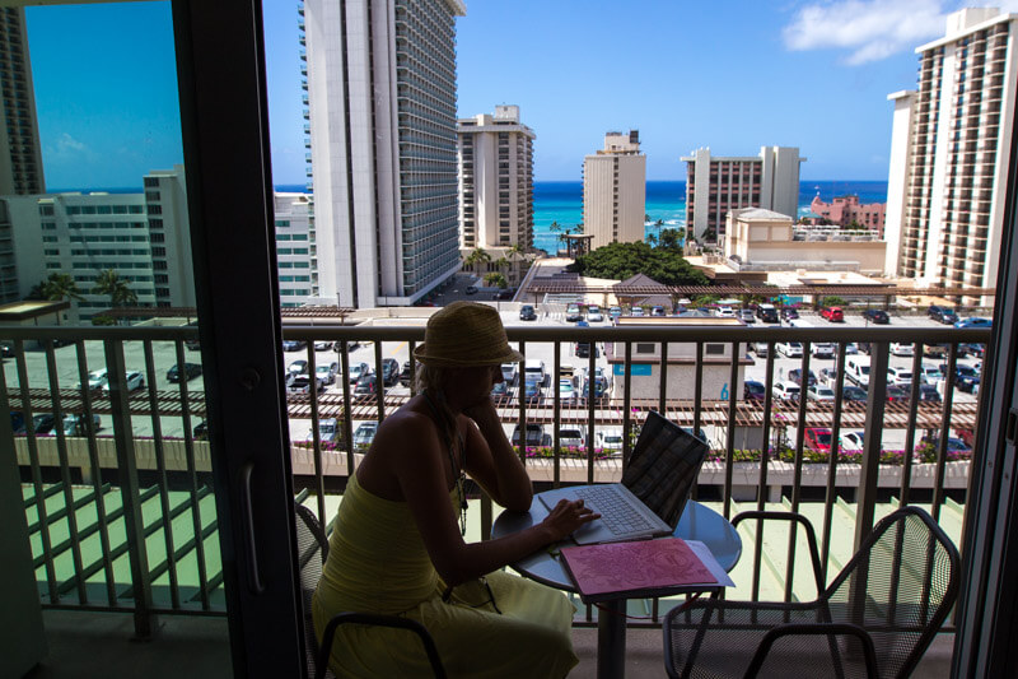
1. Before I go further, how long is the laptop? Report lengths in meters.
I'd say 0.38 meters.
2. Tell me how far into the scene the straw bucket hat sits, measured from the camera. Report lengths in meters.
The straw bucket hat sits about 1.93 meters away.
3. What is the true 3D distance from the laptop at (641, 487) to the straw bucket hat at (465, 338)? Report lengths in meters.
Roughly 0.59 meters.
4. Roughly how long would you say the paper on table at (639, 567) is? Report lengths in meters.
Estimated 0.33 meters.
